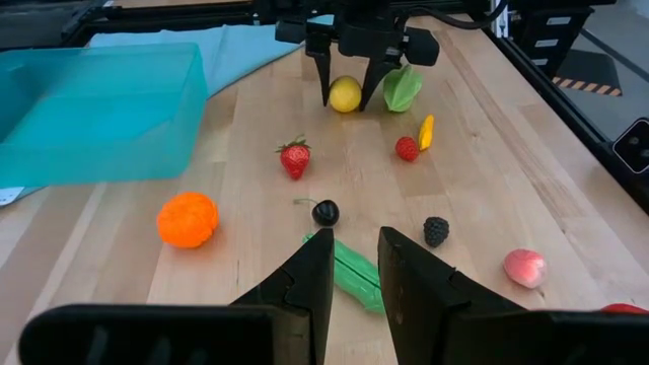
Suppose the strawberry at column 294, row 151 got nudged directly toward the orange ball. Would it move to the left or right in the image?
Left
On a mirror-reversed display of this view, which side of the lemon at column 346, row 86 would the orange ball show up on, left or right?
Right
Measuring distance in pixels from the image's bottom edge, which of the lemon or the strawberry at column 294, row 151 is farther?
The lemon
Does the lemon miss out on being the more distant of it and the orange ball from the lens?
No
